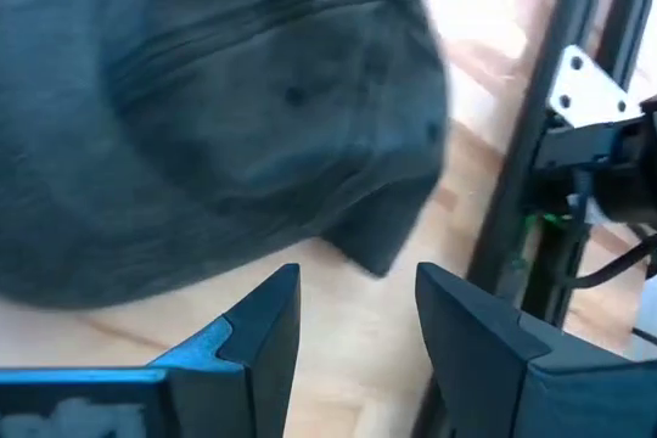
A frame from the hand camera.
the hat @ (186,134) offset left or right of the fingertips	left by 6.3 centimetres
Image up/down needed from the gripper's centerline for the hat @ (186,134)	up
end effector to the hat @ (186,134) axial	5.3 centimetres
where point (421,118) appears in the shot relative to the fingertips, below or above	above
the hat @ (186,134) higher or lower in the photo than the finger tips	higher
